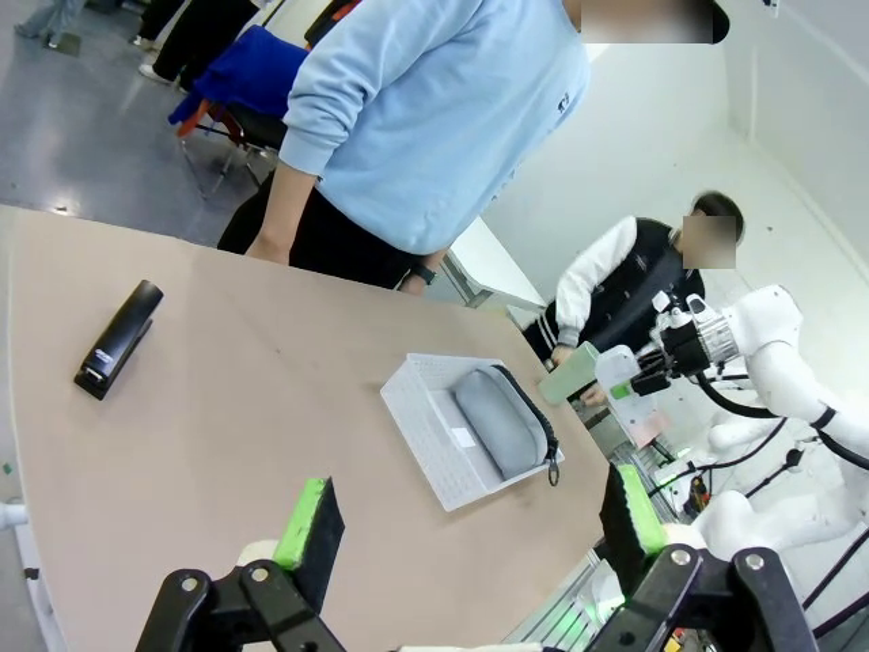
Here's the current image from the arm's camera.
<question>After mirroring the image left-to-right, which would appear higher, the grey pouch or the black stapler?</question>
<answer>the black stapler</answer>
<question>Would pulling the black stapler to the right bring it closer to the centre of the photo?</question>
<answer>yes</answer>
<question>In a list sorted by decreasing x-coordinate, would an object exactly at the image centre come after or before the black stapler?</question>
<answer>before</answer>
<question>Rebuilding this photo as paper cutout layers, should the grey pouch be placed behind the black stapler?</question>
<answer>yes</answer>
